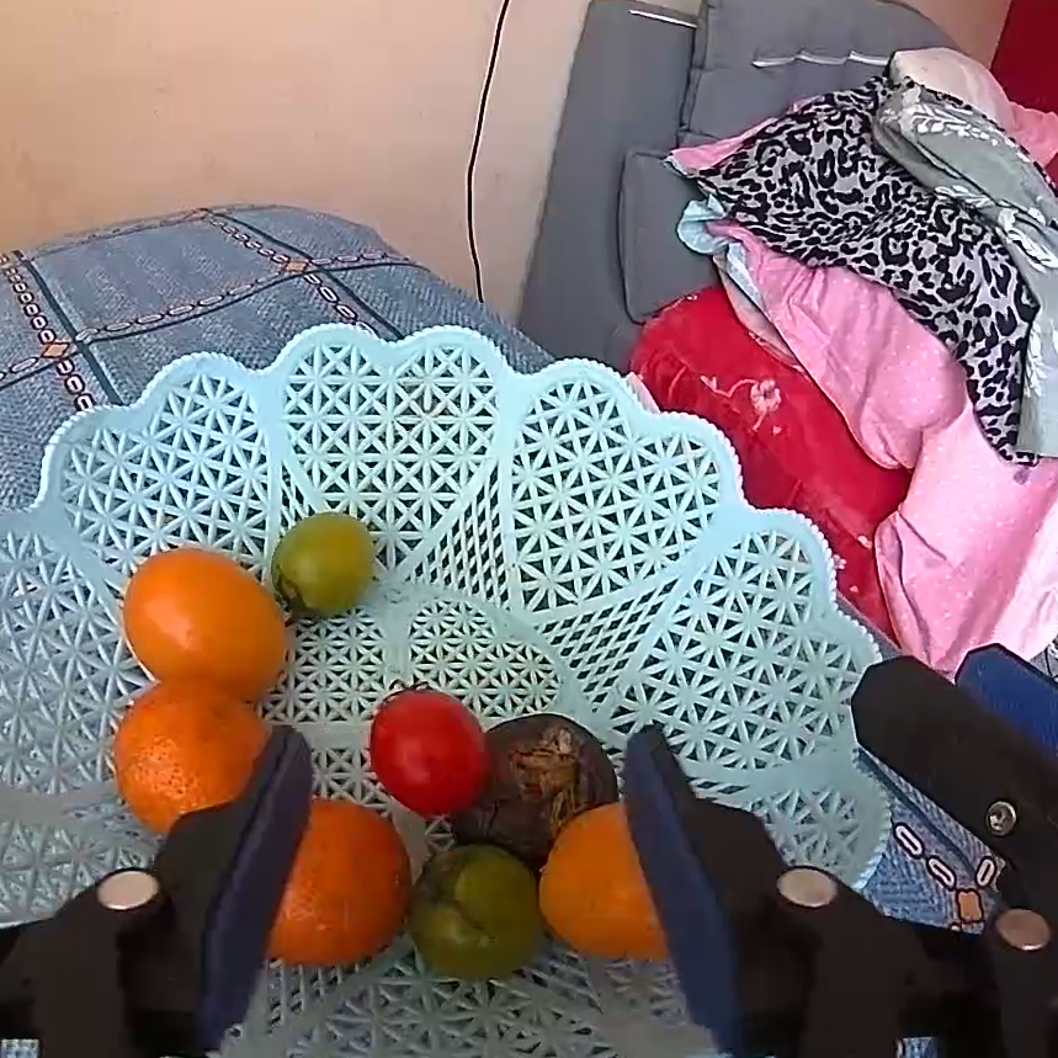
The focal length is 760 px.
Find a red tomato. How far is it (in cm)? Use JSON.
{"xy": [424, 745], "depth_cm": 14.2}
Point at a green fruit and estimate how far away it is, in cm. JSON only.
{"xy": [472, 923], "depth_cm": 13.6}
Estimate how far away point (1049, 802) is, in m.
0.083
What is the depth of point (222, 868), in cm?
8.4
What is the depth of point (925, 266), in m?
0.931
